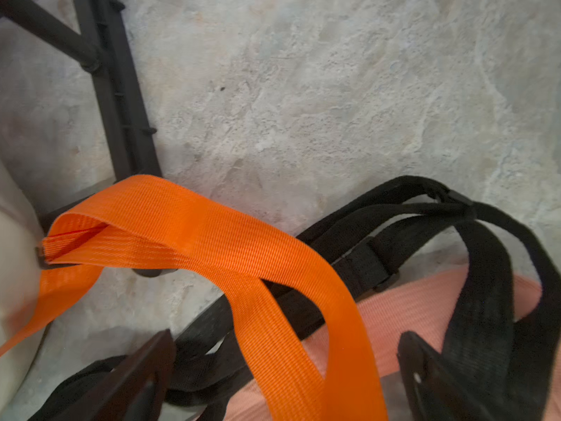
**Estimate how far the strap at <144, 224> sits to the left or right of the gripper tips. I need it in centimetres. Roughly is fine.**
left by 9

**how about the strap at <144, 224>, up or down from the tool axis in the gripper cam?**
up

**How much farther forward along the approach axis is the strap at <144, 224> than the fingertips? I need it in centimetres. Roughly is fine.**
7

